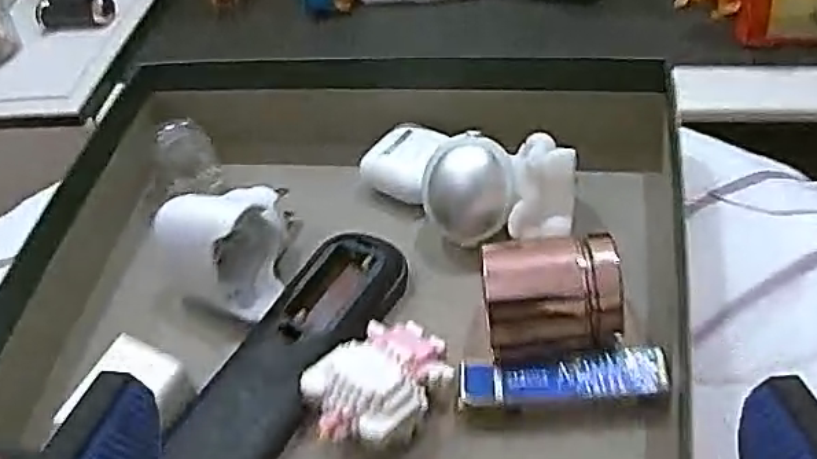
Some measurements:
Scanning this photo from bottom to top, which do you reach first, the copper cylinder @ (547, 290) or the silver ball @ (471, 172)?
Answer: The copper cylinder
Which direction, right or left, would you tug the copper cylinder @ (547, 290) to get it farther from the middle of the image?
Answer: Right
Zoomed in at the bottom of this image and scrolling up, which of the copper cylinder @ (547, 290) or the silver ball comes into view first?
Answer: The copper cylinder
